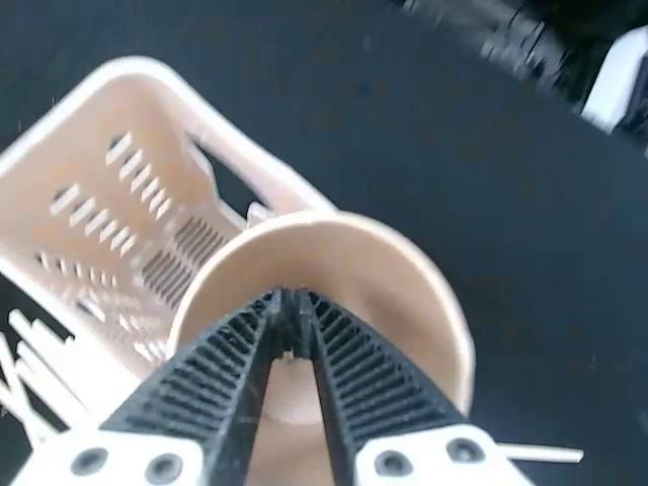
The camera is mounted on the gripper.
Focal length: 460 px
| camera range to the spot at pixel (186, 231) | 11.4 inches. |
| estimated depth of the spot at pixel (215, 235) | 11.4 inches. |
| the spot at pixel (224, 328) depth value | 4.3 inches. |
